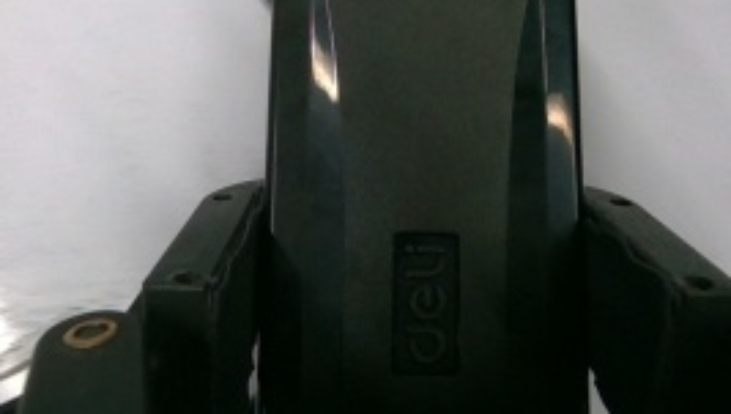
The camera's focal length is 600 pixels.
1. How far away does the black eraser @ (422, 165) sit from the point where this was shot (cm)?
The black eraser @ (422, 165) is at a depth of 7.9 cm.
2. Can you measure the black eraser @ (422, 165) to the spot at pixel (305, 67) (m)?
From the black eraser @ (422, 165) to the spot at pixel (305, 67) it is 0.022 m.
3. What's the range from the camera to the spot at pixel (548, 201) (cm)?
Measured from the camera, the spot at pixel (548, 201) is 8.0 cm away.
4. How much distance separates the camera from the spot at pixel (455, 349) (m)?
From the viewpoint of this photo, the spot at pixel (455, 349) is 0.076 m away.
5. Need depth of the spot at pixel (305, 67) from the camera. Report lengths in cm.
Along the camera's viewing axis, the spot at pixel (305, 67) is 8.2 cm out.
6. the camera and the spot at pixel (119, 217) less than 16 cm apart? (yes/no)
yes
